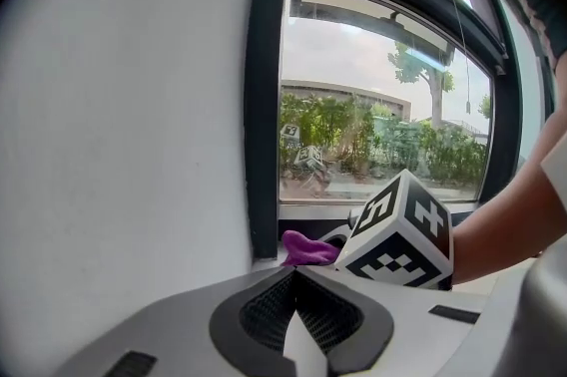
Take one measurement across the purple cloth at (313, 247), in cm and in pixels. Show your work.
Physical size ≈ 7.3 cm
Endpoints: (285, 247), (336, 247)
Size in the image = 336 - 285 = 51 px
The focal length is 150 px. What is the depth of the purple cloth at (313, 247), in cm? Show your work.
Depth = focal length * physical size / size in the image = 150 * 7.3 / 51 = 21.5 cm
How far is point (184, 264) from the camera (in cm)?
7.2
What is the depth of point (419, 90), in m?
0.32
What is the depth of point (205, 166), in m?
0.10
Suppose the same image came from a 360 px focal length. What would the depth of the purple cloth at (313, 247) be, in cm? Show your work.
Depth = focal length * physical size / size in the image = 360 * 7.3 / 51 = 51.5 cm
